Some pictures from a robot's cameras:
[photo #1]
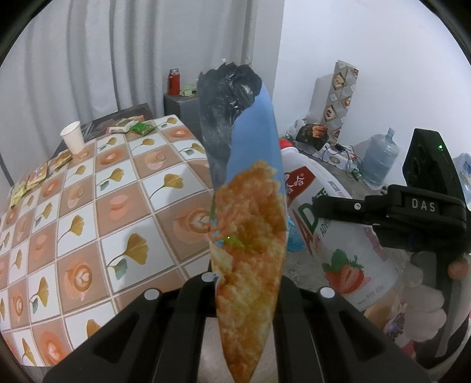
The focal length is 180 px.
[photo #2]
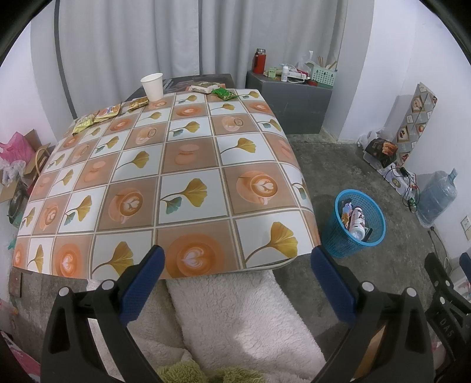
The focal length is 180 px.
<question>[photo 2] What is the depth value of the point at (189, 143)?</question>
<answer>0.327 m</answer>
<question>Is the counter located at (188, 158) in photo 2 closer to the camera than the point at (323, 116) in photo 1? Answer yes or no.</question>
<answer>yes</answer>
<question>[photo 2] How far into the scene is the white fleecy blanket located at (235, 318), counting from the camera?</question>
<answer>0.163 m</answer>
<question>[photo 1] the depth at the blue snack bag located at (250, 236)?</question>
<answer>0.071 m</answer>
